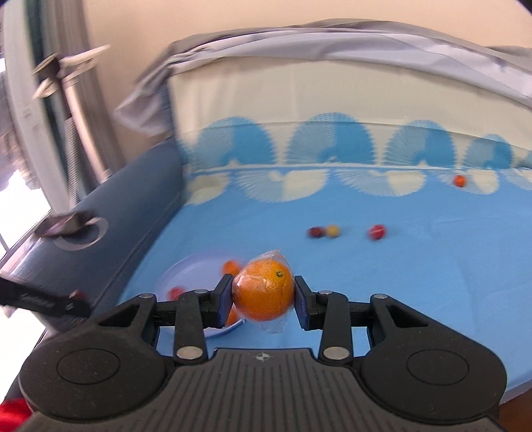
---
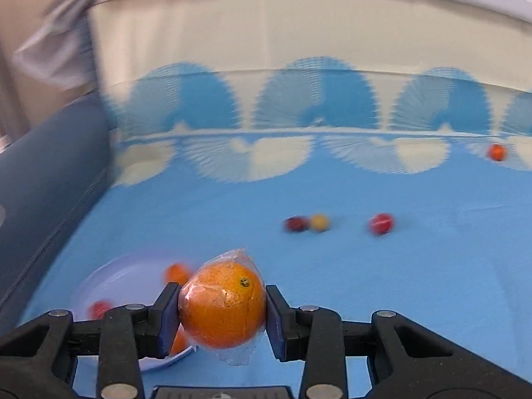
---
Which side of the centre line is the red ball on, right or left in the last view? Right
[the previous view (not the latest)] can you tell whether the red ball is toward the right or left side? Right
